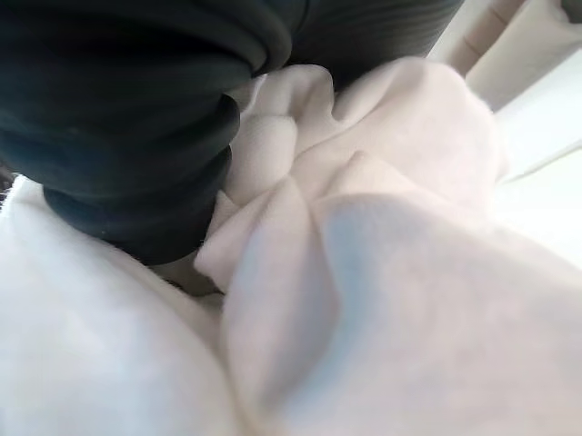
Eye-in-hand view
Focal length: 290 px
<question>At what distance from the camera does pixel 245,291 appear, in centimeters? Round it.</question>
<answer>9 centimeters</answer>
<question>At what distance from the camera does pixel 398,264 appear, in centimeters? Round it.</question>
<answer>8 centimeters</answer>
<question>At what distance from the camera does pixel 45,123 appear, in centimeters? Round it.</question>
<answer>6 centimeters</answer>
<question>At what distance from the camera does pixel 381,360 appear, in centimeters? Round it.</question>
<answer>7 centimeters</answer>
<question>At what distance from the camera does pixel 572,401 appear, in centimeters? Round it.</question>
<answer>7 centimeters</answer>
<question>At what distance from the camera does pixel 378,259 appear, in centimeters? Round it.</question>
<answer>8 centimeters</answer>
